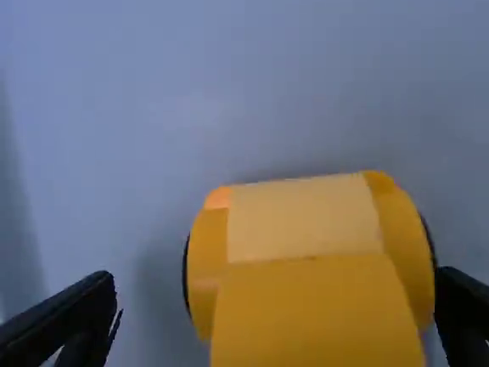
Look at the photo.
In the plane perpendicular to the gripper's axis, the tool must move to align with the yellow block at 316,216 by 9 mm to the right and 29 mm up.
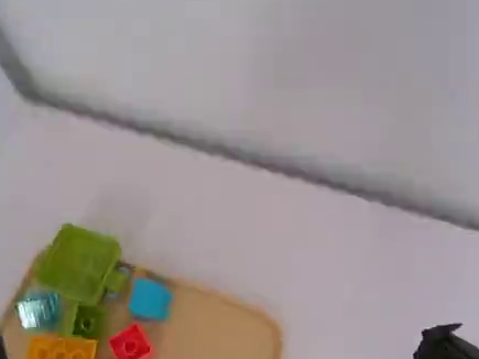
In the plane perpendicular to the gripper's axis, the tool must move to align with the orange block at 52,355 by 150 mm to the left and 233 mm down.
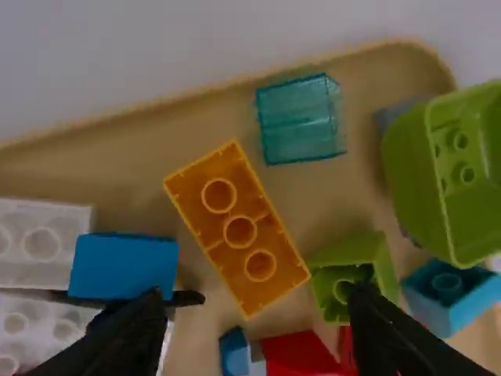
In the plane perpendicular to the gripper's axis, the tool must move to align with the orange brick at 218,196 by 15 mm to the left and 21 mm up.
